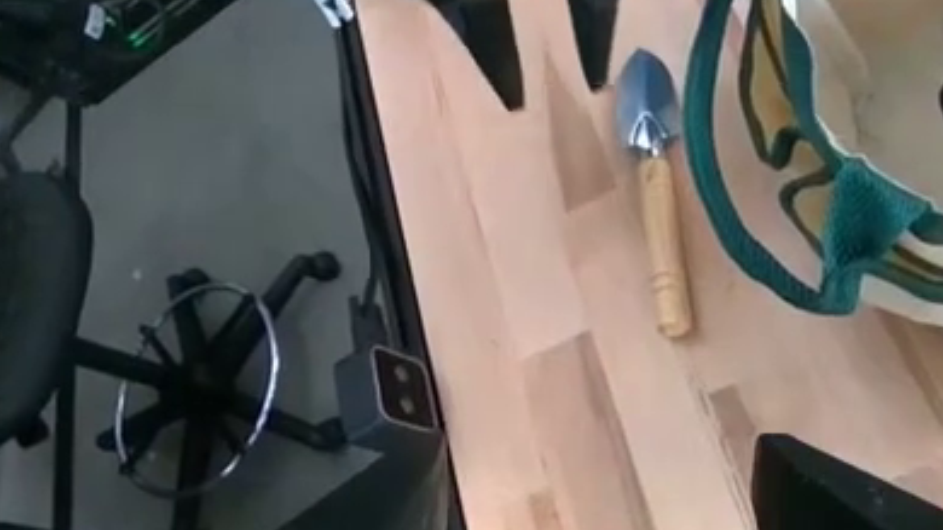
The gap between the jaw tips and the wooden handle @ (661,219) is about 30.2 cm.
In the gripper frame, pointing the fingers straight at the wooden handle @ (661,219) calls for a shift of 5.1 cm right and 3.3 cm down.
